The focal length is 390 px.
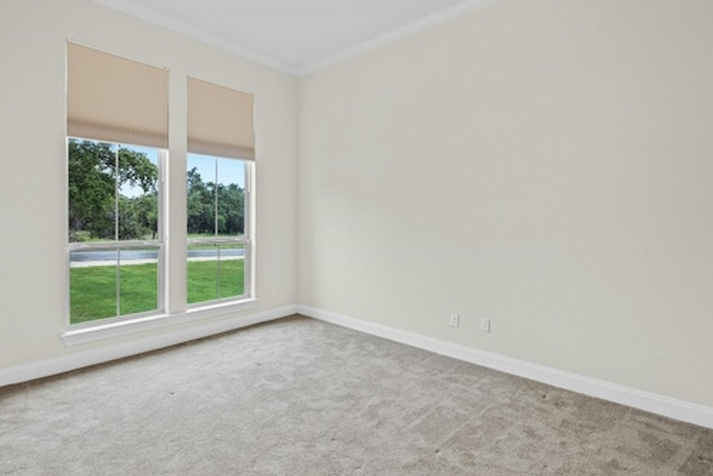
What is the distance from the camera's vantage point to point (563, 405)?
2.83 meters

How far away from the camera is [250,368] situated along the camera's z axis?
3.30 metres

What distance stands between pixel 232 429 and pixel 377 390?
1.07 metres

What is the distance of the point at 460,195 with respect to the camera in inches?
141

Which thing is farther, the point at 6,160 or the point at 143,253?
the point at 143,253

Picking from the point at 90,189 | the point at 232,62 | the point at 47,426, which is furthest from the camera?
the point at 232,62

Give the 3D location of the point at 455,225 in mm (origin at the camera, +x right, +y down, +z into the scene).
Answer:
(882, -127, 3636)

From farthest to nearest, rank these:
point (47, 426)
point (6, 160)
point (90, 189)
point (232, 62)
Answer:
point (232, 62)
point (90, 189)
point (6, 160)
point (47, 426)

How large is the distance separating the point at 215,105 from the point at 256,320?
249 centimetres

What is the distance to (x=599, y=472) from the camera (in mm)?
2111

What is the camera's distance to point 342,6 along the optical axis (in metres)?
3.41

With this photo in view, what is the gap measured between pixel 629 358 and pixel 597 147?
1.45m

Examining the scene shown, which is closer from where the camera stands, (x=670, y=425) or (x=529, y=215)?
(x=670, y=425)

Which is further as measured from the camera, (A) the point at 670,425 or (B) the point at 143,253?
(B) the point at 143,253

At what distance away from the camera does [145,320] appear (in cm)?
357

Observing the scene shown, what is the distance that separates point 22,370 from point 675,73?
499 cm

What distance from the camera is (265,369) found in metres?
3.28

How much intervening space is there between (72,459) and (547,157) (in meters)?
3.60

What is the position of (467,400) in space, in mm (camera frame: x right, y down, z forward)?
(759, 1119, 2848)

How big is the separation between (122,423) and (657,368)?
3.41m

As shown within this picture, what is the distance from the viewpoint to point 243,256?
462cm

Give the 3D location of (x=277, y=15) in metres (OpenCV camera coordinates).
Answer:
(-0.74, -2.09, 3.52)

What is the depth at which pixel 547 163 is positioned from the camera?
3.10 metres
